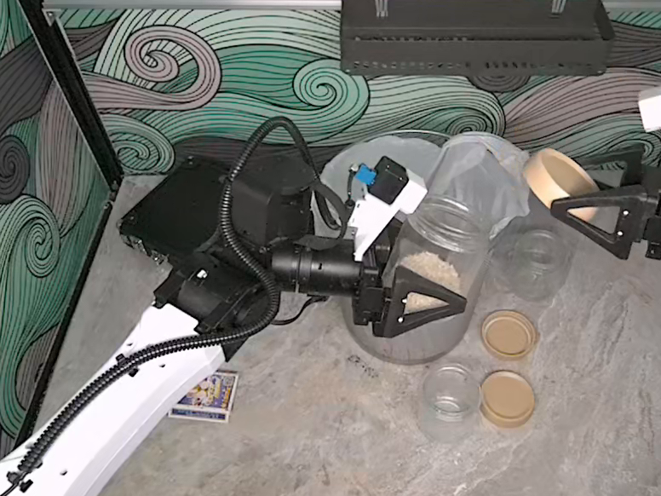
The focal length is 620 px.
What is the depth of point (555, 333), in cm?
100.8
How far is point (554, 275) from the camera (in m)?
1.00
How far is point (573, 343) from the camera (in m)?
1.00
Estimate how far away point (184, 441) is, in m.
0.90
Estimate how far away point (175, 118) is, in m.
1.18
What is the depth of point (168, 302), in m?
0.50
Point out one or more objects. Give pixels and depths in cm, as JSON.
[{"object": "clear plastic rice jar", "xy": [538, 262], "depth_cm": 99.5}]
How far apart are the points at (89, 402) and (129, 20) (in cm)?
77.1
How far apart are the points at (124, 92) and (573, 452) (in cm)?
97.1
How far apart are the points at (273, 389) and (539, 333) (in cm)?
43.2
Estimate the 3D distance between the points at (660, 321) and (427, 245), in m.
0.58
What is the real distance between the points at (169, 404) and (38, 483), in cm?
9.9
